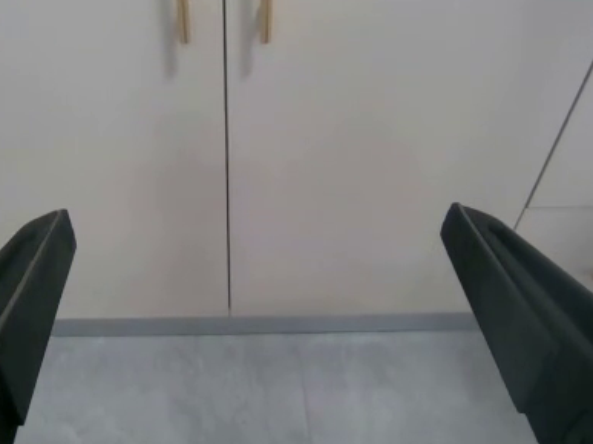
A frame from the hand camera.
[INFO] camera depth of the double cupboard doors at [229, 133]: 23.9 inches
[INFO] camera range to point [550, 68]: 24.2 inches
[INFO] point [221, 2] distance to camera: 20.0 inches
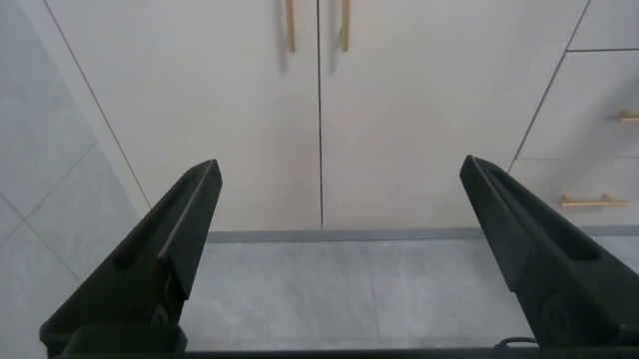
[INFO] camera depth of point [378, 157]: 27.0 inches
[INFO] camera range to the double cupboard doors at [319, 110]: 23.9 inches
[INFO] the grey floor tiles at [330, 289] distance to camera: 33.7 inches
